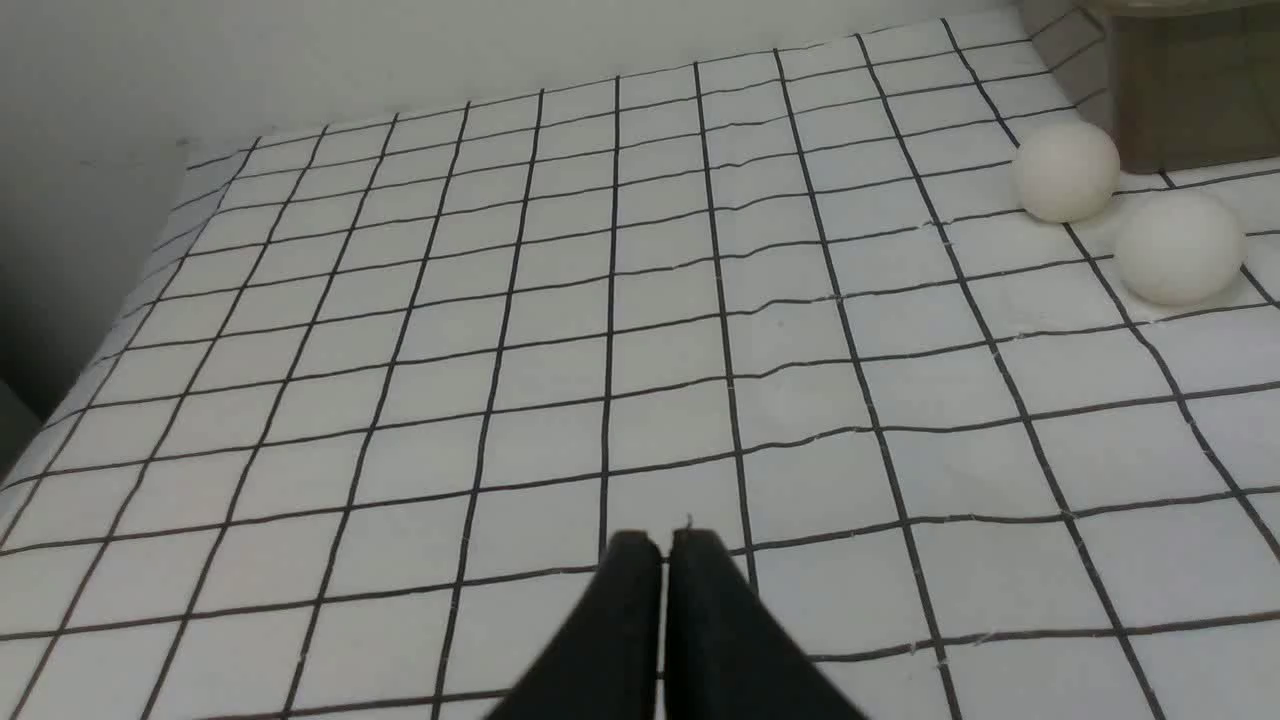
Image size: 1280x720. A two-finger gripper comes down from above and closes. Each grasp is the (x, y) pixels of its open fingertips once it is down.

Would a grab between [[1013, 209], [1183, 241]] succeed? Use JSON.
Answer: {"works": false, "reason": "finger_hits_object"}

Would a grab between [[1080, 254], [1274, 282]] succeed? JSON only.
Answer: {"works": true}

